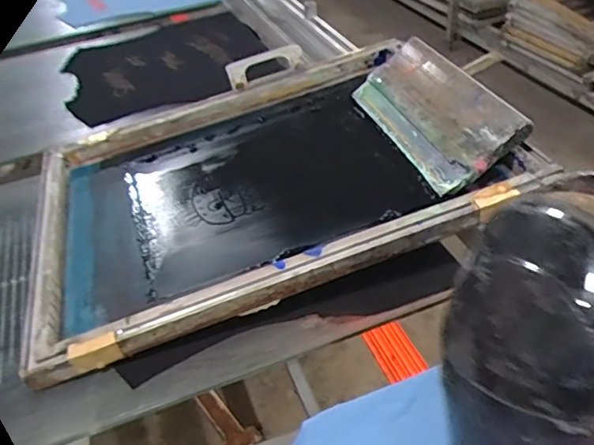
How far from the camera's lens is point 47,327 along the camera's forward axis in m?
0.51

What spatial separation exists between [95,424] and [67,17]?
0.89m

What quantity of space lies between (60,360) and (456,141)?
1.452 feet

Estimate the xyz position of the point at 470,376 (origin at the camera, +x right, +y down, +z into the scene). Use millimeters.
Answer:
(72, 64, 223)

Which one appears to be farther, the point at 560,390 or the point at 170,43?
the point at 170,43

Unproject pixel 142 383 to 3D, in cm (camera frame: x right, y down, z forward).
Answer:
(-14.1, 14.7, 49.2)

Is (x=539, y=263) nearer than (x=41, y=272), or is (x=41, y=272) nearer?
(x=539, y=263)

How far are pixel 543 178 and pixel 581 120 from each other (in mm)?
1459

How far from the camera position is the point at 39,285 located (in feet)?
1.78

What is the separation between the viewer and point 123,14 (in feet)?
3.50

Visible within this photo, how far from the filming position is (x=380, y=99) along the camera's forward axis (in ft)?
2.29

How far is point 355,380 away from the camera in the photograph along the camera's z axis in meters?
1.24

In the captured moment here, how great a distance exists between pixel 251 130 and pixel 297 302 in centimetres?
29.6

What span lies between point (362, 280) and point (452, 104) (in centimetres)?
23.3

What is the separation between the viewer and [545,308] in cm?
19.7

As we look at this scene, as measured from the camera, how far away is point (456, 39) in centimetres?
235.4

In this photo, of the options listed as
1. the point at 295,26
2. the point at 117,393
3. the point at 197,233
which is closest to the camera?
the point at 117,393

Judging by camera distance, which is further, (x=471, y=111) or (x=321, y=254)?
(x=471, y=111)

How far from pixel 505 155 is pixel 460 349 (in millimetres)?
397

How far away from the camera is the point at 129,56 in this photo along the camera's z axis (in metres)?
0.96

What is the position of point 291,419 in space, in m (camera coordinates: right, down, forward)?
(-0.014, 0.458, 1.250)

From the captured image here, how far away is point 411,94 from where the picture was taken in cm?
66.3

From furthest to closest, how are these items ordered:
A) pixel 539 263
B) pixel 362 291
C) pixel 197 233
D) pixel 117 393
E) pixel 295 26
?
pixel 295 26 > pixel 197 233 > pixel 362 291 > pixel 117 393 > pixel 539 263
